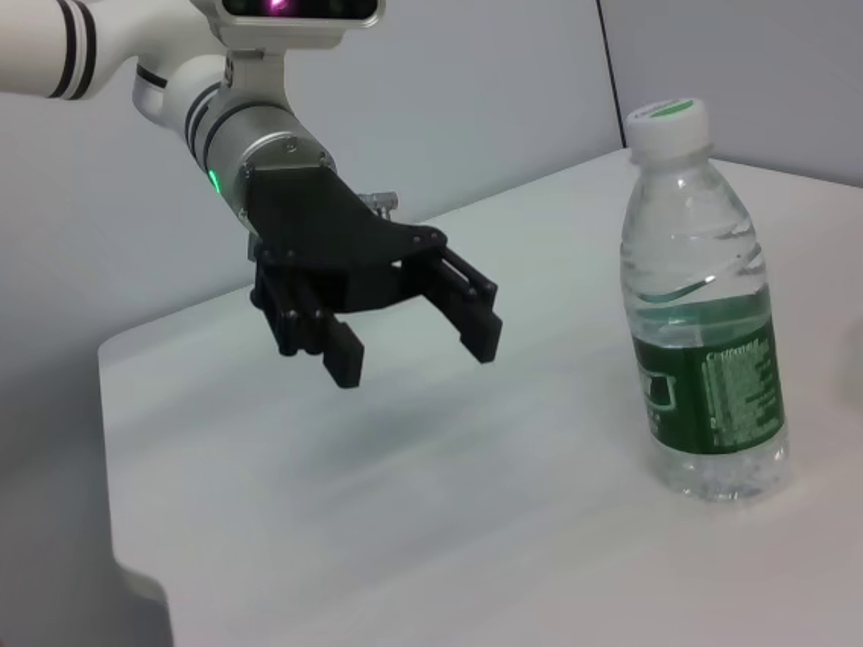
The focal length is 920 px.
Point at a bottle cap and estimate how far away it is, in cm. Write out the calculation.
Position in the image: (669, 129)
Edge pixels: (662, 101), (673, 157)
Size in pixels = sqrt((673 - 662)**2 + (157 - 101)**2) = 57 px
Physical size ~ 2.4 cm
Depth = focal length * physical size / size in pixels = 920 * 2.4 / 57 = 38.7 cm
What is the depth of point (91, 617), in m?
0.940
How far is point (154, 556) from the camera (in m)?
0.499
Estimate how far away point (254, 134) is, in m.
0.450
